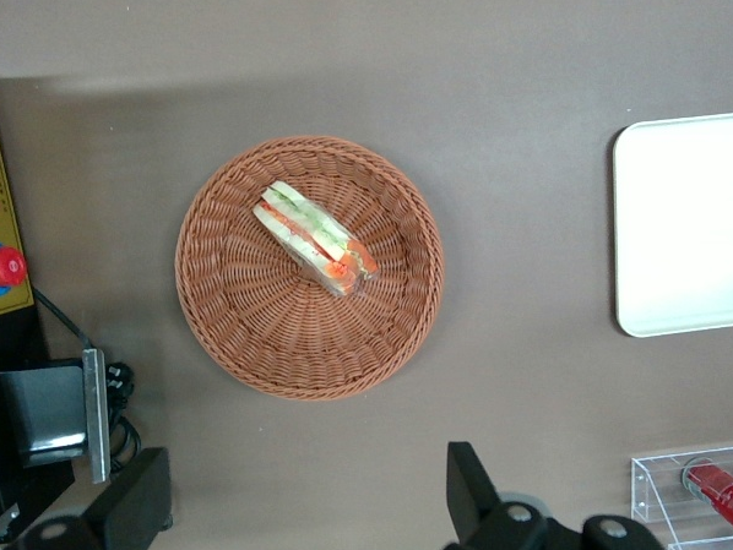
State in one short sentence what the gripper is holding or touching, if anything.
The gripper isn't holding or touching anything.
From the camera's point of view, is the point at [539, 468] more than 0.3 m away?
Yes
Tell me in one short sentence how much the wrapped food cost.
I can't tell its price from the photo.
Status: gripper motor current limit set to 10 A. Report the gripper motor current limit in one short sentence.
The gripper motor current limit is 10 A.
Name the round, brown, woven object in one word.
Basket
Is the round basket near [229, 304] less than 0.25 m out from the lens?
No
